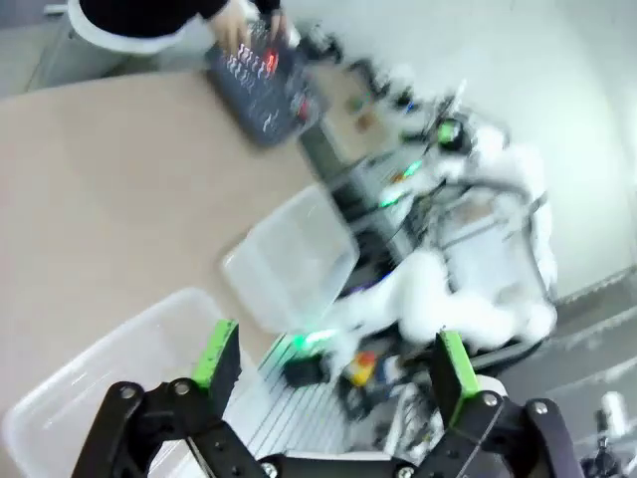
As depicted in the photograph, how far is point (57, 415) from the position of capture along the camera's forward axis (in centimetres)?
31.8

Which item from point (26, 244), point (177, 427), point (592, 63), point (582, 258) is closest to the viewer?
point (177, 427)

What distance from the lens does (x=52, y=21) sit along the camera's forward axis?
4.260 feet

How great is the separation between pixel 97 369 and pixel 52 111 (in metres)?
0.408

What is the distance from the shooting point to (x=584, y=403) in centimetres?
162.4

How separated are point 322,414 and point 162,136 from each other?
80.0cm

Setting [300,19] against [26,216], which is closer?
[26,216]

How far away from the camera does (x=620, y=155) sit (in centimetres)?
188.1

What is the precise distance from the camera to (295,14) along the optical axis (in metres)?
2.388

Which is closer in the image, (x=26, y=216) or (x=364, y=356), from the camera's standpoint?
(x=26, y=216)

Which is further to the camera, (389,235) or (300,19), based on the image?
(300,19)

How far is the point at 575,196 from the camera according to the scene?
2.138 metres

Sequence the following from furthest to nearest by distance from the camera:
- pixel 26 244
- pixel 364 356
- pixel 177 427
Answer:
pixel 364 356
pixel 26 244
pixel 177 427

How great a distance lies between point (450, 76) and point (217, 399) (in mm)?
2638

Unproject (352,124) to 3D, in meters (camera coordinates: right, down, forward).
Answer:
(0.201, -0.706, 2.054)

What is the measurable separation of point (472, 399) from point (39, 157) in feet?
1.911

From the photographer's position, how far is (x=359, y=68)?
2463 millimetres

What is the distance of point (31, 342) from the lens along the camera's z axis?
12.92 inches

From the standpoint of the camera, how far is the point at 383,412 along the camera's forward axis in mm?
1107

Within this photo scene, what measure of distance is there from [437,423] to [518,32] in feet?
7.963

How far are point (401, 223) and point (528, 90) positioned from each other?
1368 mm

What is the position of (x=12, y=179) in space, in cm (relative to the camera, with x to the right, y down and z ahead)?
(-42.4, -8.9, 36.3)

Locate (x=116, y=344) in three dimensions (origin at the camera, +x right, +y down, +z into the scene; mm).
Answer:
(-277, 137, 430)
